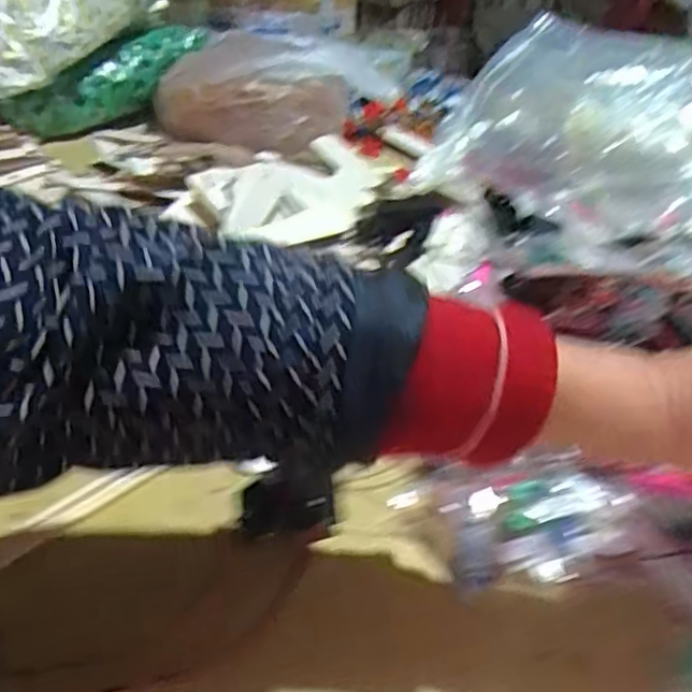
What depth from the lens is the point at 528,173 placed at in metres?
0.709

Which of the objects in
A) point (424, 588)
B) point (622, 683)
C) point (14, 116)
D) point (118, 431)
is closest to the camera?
point (118, 431)

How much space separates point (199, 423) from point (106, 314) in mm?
54

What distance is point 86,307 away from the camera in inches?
9.78

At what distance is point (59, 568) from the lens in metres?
0.370

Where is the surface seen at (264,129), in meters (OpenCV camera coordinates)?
(-0.096, -0.256, 0.831)

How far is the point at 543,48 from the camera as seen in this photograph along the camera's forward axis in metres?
0.805

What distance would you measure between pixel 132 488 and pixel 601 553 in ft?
0.847

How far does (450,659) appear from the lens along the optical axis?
1.160 ft

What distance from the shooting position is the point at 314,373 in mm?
278

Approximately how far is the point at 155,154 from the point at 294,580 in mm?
618

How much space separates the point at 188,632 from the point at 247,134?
2.056ft

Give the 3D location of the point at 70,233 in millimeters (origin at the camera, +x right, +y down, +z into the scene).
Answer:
(-100, -41, 255)

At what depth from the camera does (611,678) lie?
349 mm

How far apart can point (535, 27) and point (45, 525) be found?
74.6cm

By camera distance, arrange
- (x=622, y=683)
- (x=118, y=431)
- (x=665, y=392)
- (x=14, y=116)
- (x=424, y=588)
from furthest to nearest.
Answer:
(x=14, y=116), (x=424, y=588), (x=622, y=683), (x=665, y=392), (x=118, y=431)

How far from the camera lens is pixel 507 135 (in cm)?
73.8

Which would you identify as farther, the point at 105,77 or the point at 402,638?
the point at 105,77

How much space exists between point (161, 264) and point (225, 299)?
1.07 inches

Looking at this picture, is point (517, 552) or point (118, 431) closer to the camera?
point (118, 431)

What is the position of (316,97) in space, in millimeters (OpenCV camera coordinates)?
(-36, -305, 864)

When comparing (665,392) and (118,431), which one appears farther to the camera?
(665,392)

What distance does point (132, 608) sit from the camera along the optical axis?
1.166 ft
